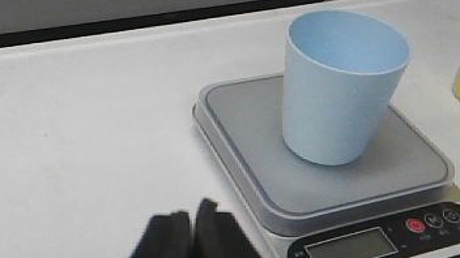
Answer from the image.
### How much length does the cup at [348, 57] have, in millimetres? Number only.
101

